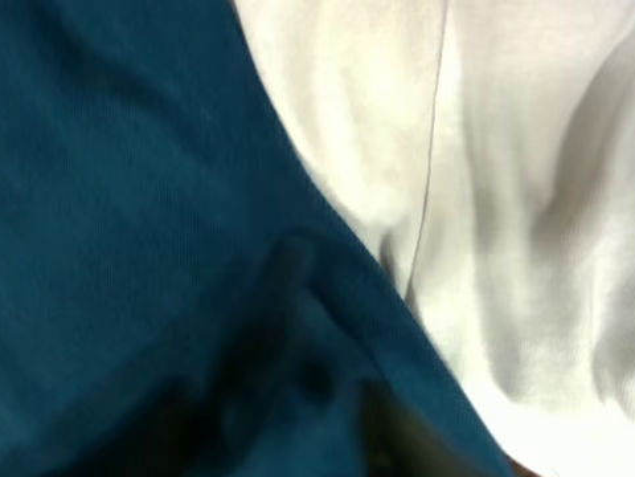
**Operator question: is the blue cloth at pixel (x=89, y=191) to the gripper's left in this view? (Y/N)**
Y

**What's the remaining forward stroke to the blue cloth? In centimetres, please.**
6.7

**The blue cloth: how far above or below the gripper axis, as the wrist camera sees it? In centimetres, please.**
up: 2.5

